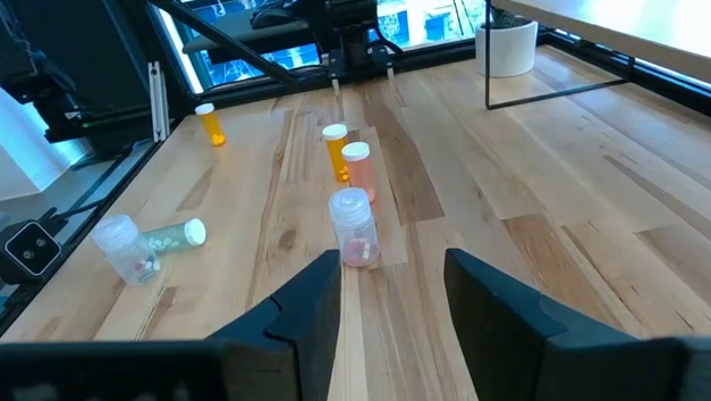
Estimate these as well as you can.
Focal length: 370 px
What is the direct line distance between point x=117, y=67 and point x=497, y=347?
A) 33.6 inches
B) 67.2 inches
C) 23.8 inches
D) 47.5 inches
A) 33.6 inches
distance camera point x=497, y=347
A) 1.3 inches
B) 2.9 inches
B) 2.9 inches
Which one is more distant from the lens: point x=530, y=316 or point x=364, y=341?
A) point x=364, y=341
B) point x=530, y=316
A) point x=364, y=341
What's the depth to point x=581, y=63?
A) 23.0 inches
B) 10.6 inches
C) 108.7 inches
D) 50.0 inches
A) 23.0 inches
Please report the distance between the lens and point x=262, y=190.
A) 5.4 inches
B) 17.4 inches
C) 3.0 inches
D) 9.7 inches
B) 17.4 inches
